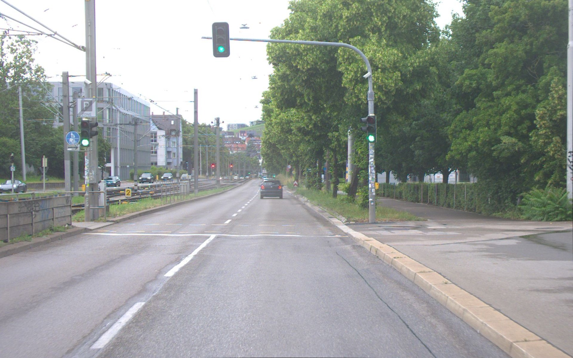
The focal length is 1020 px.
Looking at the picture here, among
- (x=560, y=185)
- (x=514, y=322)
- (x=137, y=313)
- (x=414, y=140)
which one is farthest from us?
(x=414, y=140)

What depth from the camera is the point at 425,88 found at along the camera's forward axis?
36.1 metres

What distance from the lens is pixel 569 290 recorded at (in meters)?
12.0

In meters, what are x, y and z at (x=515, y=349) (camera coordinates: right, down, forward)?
(1.86, 1.40, 8.23)

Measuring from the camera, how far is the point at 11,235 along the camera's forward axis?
1993 cm

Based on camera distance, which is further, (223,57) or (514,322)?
(223,57)

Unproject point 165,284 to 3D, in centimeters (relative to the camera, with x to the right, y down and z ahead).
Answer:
(-157, 143, 1347)

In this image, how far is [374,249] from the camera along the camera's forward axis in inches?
800

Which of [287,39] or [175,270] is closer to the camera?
[175,270]

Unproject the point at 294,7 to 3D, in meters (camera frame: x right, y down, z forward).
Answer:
(0.40, -6.68, 40.81)

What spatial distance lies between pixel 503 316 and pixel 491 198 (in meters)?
31.2

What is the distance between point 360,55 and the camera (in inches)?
1388

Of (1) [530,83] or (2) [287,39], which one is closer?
(1) [530,83]

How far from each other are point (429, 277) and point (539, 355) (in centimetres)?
548

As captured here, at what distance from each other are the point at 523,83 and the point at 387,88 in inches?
176

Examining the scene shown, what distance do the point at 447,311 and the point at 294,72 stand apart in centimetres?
2825

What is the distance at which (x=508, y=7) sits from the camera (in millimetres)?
36042

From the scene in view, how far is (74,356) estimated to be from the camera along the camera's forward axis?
27.0ft

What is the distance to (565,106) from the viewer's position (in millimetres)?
30192

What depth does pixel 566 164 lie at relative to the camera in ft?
97.8

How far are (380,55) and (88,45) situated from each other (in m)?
9.71

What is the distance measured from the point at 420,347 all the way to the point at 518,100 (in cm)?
2406

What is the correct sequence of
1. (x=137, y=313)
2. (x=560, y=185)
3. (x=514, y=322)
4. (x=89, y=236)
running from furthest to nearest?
(x=560, y=185) → (x=89, y=236) → (x=137, y=313) → (x=514, y=322)
